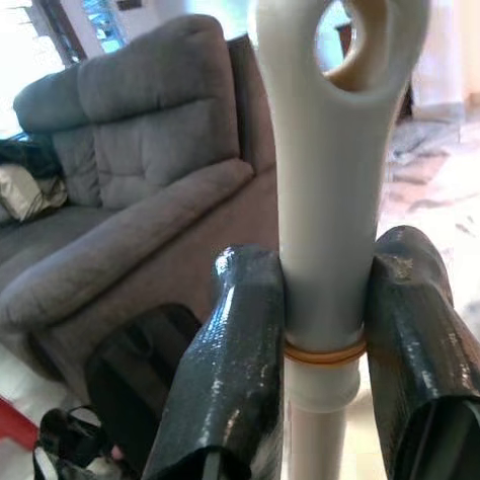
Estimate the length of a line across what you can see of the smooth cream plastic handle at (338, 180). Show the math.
Real size ≈ 6.0 cm
Endpoints: (338, 68), (338, 349)
Apparent size = 349 − 68 = 281 px
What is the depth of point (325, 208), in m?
0.07
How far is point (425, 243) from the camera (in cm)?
10.1
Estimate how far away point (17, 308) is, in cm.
81.1
